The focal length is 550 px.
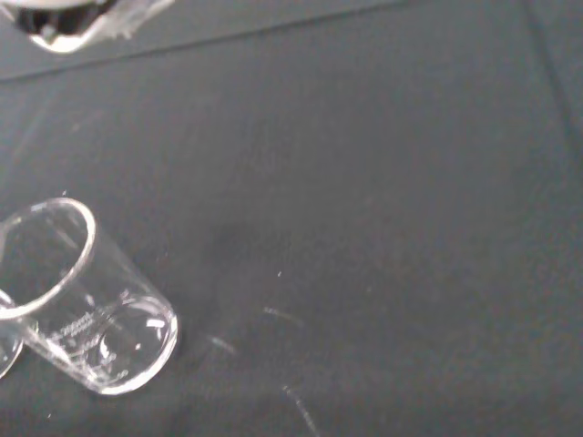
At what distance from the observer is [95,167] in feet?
1.50

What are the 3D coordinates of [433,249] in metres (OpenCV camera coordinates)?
(0.080, 0.017, 0.320)

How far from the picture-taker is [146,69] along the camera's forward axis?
1.741 ft

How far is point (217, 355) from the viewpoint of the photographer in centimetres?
31.4

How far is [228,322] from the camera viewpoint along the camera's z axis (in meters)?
0.33

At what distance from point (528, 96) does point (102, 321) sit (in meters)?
0.30

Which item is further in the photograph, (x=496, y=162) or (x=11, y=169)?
(x=11, y=169)

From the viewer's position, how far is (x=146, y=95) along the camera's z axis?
0.50m

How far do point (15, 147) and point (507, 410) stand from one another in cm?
45.6

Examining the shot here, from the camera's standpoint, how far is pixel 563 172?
13.03 inches

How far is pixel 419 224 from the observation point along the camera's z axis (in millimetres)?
334

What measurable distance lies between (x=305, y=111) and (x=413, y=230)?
0.15 m

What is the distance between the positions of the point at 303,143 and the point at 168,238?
0.12 meters

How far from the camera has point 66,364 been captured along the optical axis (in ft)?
0.96

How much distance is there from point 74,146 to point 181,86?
0.11m

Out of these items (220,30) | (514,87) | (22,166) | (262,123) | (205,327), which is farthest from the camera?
(220,30)

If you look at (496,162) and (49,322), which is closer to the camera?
(49,322)

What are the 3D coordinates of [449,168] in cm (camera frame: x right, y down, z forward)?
(9.9, -3.2, 35.5)

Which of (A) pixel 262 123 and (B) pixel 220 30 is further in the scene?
(B) pixel 220 30

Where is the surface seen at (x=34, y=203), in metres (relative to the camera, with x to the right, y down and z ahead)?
(-0.207, -0.013, 0.448)

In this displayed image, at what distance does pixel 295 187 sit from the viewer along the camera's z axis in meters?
0.38

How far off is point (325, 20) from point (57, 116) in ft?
0.86

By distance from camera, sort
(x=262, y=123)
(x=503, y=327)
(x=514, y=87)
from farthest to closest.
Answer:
(x=262, y=123), (x=514, y=87), (x=503, y=327)
